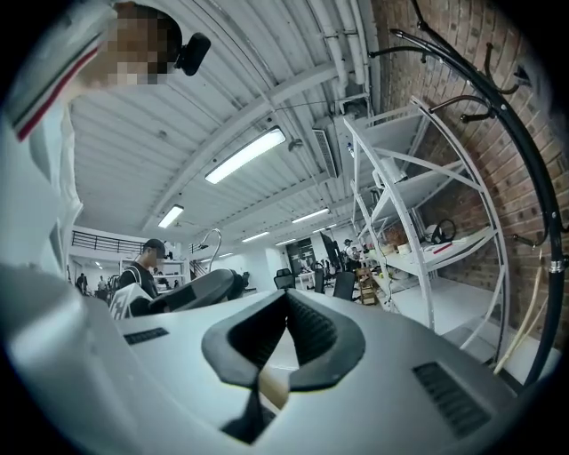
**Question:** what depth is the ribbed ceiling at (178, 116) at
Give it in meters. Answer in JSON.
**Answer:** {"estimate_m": 1.08}

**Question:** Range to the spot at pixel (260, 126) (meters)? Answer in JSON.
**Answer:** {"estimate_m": 1.58}

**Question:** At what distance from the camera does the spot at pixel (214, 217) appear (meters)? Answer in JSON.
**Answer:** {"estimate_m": 3.76}

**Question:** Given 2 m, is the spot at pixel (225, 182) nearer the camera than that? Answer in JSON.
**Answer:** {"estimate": false}

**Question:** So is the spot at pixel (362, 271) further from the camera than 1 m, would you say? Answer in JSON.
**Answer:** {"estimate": true}

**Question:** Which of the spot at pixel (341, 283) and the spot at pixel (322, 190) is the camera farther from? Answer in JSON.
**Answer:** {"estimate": "spot at pixel (322, 190)"}

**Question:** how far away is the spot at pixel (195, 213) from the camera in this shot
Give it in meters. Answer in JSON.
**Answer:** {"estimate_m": 3.25}

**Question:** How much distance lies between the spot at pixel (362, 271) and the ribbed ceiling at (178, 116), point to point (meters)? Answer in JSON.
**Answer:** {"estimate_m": 4.31}

